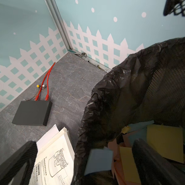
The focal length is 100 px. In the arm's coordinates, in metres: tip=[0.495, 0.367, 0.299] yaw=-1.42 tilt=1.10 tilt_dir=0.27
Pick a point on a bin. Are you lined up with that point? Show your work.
Bin: at (111, 96)
Where the gripper would land if lowered vertically: (85, 148)
Error right in the picture ≈ 0.031 m
Error up in the picture ≈ 0.053 m
Picture right, in the arm's axes = (cos(yaw), sin(yaw)) = (cos(-1.42), sin(-1.42)) = (0.150, -0.989)
Picture up, in the arm's axes = (-sin(yaw), cos(yaw)) = (0.989, 0.150)
Move = error right × picture right + error up × picture up = 0.031 × (0.150, -0.989) + 0.053 × (0.989, 0.150) = (0.057, -0.023) m
Goal = tip + move = (0.495, 0.367) + (0.057, -0.023) = (0.552, 0.344) m
Distance to move = √(0.057² + (-0.023)²) = 0.061 m
Lined up (within 0.02 m)? 0.061 ≥ 0.02, so no
